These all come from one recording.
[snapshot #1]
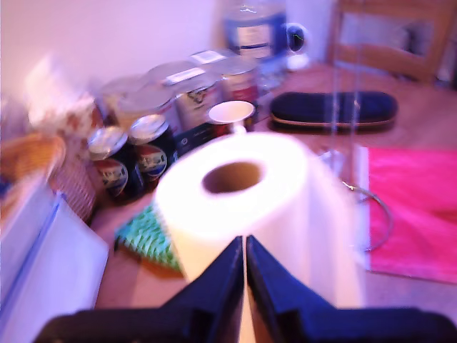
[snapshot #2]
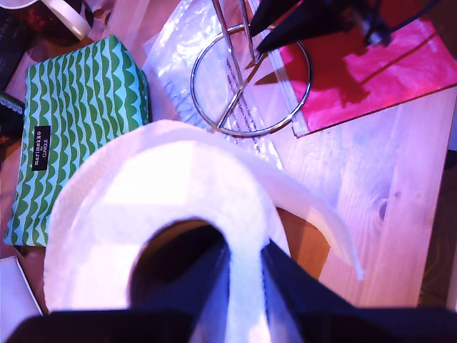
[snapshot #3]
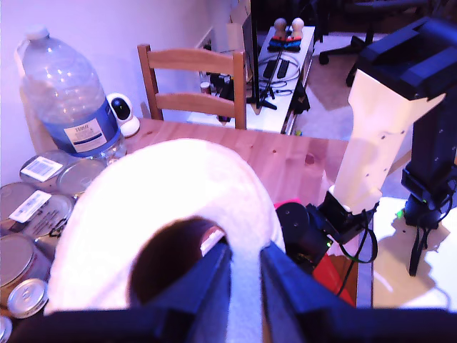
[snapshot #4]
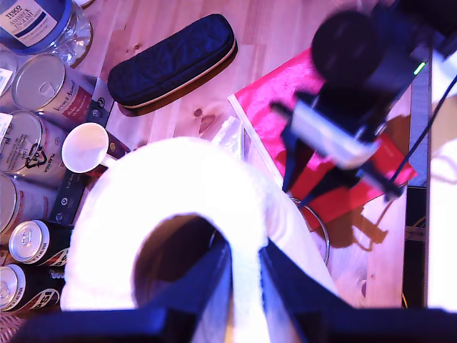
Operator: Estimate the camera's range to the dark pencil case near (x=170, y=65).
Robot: About 21.3 inches.
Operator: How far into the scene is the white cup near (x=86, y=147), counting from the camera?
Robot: About 20.0 inches.
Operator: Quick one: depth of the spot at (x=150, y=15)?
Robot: About 25.4 inches.
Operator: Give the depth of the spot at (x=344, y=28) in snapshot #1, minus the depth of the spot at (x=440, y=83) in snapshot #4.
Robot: 18.8 inches.
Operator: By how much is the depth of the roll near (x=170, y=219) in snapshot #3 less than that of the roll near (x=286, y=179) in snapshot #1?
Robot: 3.0 inches.
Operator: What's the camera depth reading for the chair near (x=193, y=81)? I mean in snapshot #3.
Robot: About 50.8 inches.
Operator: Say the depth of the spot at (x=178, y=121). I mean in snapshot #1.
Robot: About 23.7 inches.
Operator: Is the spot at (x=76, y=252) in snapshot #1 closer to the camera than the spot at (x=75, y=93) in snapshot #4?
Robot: Yes.
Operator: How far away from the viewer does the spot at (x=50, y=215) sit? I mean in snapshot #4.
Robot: About 20.1 inches.
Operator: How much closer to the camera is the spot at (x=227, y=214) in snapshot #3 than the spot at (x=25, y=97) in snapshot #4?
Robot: 15.0 inches.
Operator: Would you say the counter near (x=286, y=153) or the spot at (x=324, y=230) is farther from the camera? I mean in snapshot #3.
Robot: The counter near (x=286, y=153).
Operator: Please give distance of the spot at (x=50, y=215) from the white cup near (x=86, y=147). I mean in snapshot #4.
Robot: About 4.8 inches.
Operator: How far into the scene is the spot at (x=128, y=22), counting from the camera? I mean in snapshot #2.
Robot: About 16.0 inches.
